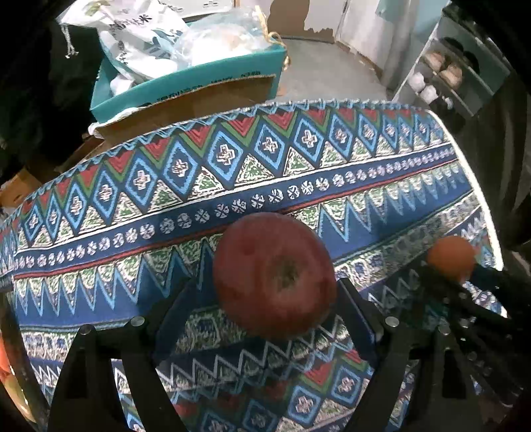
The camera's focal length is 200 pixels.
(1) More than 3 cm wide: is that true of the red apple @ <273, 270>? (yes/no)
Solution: Yes.
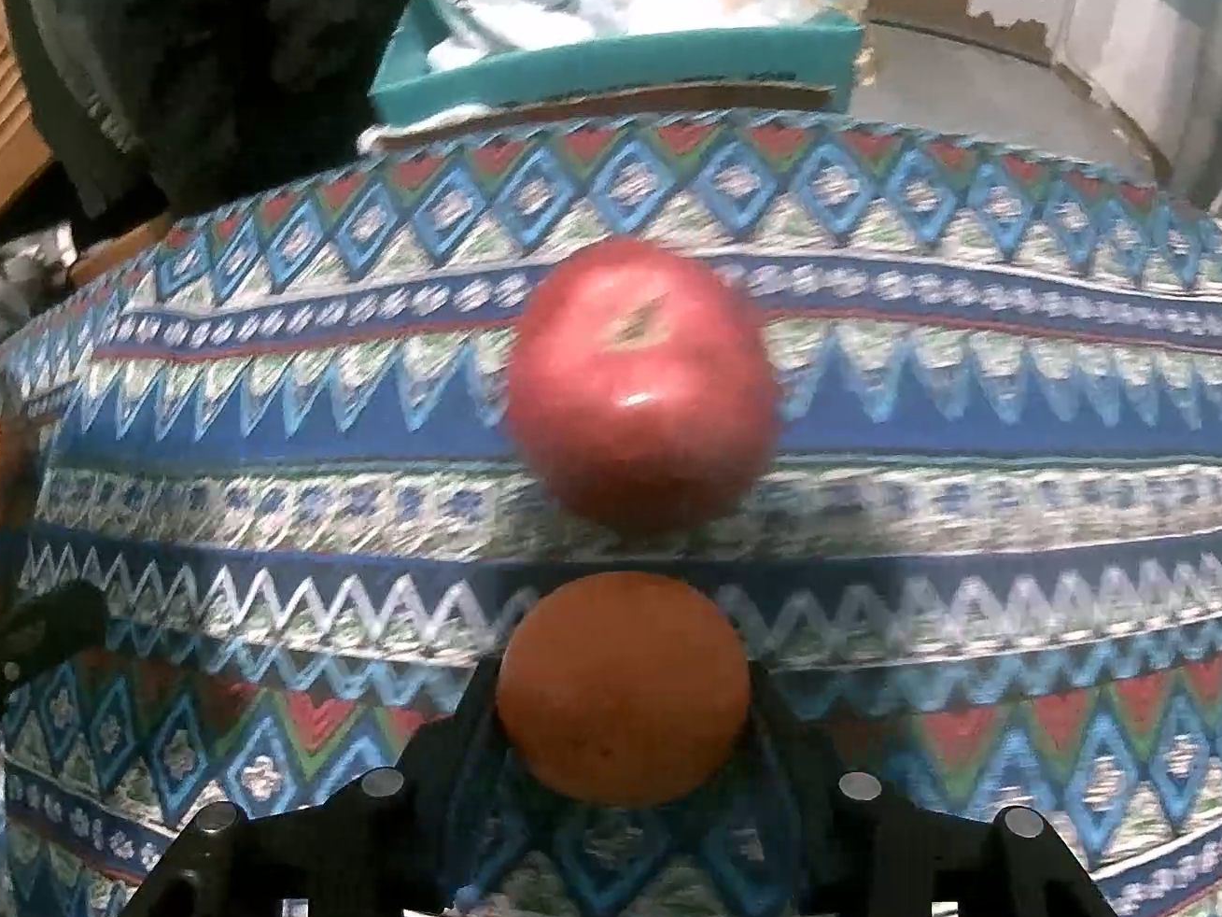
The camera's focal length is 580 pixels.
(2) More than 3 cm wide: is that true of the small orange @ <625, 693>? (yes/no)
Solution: Yes.
